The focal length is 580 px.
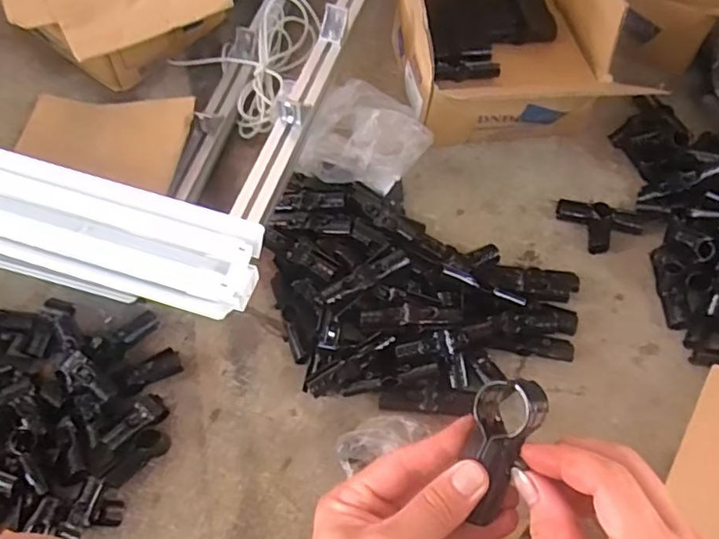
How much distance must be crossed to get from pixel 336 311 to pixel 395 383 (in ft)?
0.400

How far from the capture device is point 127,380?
75.9 cm

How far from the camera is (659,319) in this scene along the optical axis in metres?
0.862

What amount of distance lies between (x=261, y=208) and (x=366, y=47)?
55.2 cm

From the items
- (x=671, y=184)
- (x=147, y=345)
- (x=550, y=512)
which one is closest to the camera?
(x=550, y=512)

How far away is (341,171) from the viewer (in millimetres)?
909

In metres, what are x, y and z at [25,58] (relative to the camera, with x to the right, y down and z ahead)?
(-0.627, -0.396, 1.107)

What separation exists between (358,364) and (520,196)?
0.428 meters

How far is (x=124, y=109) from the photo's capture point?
3.191ft

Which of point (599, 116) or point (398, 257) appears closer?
point (398, 257)

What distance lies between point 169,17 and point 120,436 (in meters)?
0.679

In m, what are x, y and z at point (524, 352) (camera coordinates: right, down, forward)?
(0.231, 0.116, 0.803)

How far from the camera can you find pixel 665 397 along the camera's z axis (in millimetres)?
793

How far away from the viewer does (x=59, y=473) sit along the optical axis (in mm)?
694

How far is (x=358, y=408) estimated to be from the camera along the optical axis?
0.772 metres

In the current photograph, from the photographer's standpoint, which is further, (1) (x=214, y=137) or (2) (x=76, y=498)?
(1) (x=214, y=137)

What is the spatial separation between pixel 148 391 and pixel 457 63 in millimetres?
726

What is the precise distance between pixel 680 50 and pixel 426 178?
1.985ft

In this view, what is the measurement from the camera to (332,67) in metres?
0.911

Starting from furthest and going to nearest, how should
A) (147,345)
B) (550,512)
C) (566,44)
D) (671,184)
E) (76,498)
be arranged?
1. (566,44)
2. (671,184)
3. (147,345)
4. (76,498)
5. (550,512)

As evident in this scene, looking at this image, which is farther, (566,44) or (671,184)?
(566,44)

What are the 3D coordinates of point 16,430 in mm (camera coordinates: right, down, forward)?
(-398, 188, 686)

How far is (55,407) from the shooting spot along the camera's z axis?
733mm
